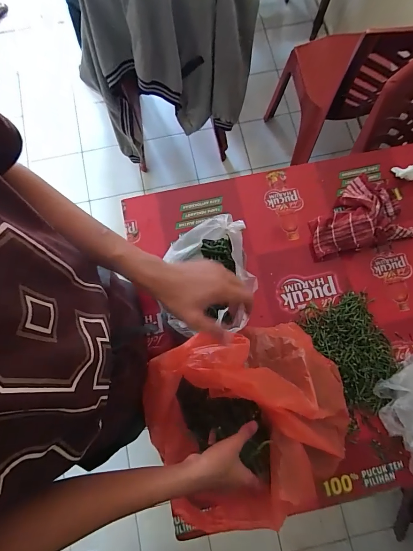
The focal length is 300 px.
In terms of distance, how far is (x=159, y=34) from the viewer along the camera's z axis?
1.01m

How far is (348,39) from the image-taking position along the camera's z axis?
1.20 meters

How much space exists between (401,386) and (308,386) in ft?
0.80

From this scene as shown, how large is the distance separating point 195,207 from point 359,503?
4.877 feet

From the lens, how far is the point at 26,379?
23.1cm

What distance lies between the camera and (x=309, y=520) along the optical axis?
133.6 centimetres

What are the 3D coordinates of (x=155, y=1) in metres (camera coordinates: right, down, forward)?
(-0.148, -0.796, 0.903)

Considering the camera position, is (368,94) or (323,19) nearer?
(368,94)

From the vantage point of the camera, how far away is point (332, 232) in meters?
0.72

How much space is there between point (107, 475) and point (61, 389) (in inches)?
7.96

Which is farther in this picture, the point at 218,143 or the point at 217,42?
the point at 218,143

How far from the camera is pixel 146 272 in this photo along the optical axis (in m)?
0.40

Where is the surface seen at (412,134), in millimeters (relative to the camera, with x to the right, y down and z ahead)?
(679, -462, 974)

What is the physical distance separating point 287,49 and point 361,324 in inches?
77.16

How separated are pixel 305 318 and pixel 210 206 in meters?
0.37

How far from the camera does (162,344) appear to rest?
0.71 m

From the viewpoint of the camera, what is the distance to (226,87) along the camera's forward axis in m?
1.21

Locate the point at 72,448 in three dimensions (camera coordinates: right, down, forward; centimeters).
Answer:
(-15.1, 19.6, 33.1)

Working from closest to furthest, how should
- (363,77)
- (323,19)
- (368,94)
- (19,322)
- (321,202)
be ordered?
(19,322) → (321,202) → (363,77) → (368,94) → (323,19)

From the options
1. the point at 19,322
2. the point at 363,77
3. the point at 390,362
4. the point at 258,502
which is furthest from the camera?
the point at 363,77

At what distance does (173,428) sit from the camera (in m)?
0.51

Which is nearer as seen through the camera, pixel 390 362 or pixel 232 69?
pixel 390 362

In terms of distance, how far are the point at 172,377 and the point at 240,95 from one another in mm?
1160
